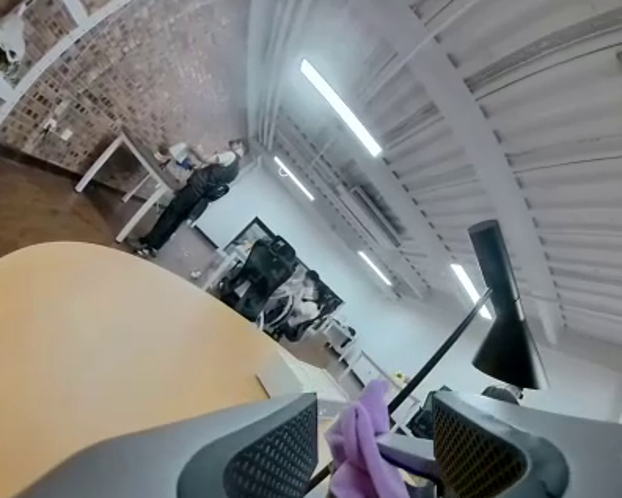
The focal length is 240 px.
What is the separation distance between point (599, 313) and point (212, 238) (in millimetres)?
6676

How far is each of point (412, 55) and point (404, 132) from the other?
1182 mm

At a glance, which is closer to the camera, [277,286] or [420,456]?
[420,456]

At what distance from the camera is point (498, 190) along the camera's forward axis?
5.357 ft

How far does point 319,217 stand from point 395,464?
5083mm

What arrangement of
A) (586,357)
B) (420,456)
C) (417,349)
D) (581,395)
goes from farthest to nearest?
1. (417,349)
2. (586,357)
3. (581,395)
4. (420,456)

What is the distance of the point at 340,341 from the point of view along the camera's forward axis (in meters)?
4.991

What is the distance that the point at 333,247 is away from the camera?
5125mm

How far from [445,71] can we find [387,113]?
1.023 metres

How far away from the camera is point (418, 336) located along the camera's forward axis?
13.253ft

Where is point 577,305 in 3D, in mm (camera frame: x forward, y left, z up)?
(1658, -3171, -650)

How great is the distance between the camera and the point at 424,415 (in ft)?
8.141

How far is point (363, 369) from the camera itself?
4.613m

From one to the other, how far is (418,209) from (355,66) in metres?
2.076

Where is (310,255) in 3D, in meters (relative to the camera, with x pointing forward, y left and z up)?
(5.128, 0.021, -0.132)

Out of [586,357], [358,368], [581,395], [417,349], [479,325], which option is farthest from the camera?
[358,368]

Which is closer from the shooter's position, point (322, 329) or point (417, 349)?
point (417, 349)

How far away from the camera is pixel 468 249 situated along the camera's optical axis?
290.4 centimetres

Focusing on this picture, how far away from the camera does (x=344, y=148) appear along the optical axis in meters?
3.499

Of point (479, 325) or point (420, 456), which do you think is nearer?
point (420, 456)

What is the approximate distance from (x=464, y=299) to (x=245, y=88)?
500.1 centimetres

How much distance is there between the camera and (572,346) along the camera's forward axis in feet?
5.745

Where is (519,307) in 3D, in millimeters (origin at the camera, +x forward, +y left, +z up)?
(247, -294, -82)
